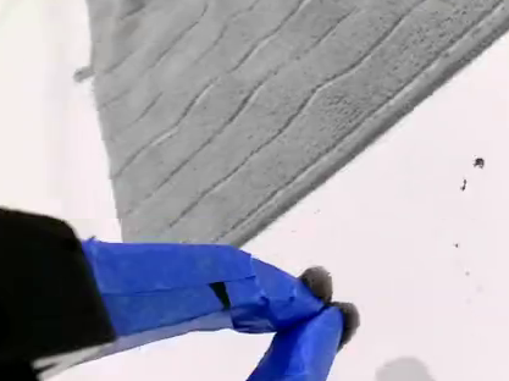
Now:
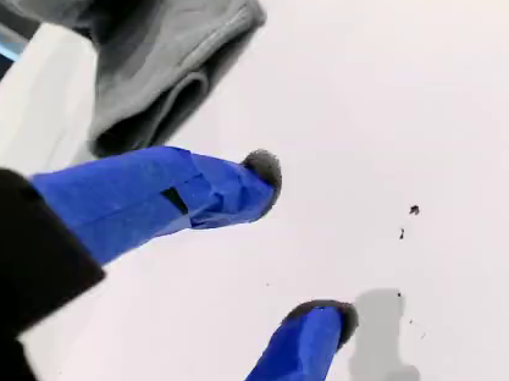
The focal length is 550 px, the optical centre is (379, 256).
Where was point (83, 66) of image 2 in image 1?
out of view
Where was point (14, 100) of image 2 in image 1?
out of view
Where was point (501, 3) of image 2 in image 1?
out of view
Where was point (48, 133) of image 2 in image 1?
out of view
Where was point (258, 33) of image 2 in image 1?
out of view
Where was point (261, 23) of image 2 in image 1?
out of view
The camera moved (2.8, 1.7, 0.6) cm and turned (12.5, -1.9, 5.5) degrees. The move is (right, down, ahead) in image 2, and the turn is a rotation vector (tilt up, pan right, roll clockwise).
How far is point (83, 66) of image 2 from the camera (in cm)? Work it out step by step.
Match in image 1: out of view, so can't triangulate
Depth by eye ≈ 47.0 cm
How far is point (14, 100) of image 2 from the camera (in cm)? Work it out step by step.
Match in image 1: out of view, so can't triangulate
Depth by eye ≈ 61.6 cm
